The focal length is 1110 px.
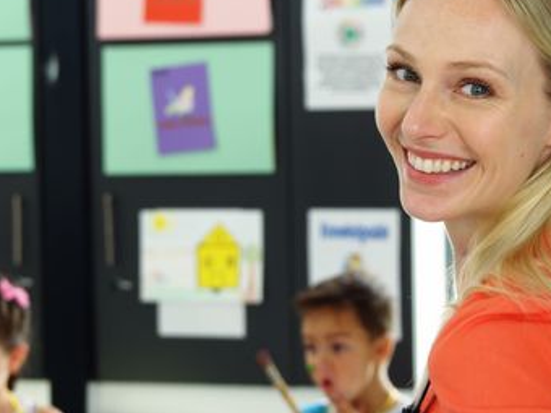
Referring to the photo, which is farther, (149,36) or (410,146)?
(149,36)

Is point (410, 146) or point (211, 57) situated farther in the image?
point (211, 57)

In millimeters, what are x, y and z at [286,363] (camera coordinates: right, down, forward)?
(28, 428, 3045)

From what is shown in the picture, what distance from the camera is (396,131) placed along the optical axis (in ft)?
3.28

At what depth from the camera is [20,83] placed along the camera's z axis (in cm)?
312

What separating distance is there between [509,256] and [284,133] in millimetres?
2134

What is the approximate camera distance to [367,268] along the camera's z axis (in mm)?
2976

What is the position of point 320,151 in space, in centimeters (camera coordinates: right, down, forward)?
(12, -15, 300)

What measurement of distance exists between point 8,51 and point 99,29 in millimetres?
273

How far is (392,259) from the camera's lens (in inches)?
117

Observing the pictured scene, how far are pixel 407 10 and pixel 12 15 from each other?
2.36m

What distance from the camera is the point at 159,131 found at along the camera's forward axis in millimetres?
3082

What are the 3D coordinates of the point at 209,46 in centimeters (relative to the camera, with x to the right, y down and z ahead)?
(-18, -44, 304)

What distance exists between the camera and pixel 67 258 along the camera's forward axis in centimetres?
310

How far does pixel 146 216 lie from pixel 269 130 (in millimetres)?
429

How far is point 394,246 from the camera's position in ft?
9.73

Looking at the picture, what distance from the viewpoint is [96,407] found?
3166 mm

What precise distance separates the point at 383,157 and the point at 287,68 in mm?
350

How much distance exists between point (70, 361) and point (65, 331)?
0.29 feet

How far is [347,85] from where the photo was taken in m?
2.96
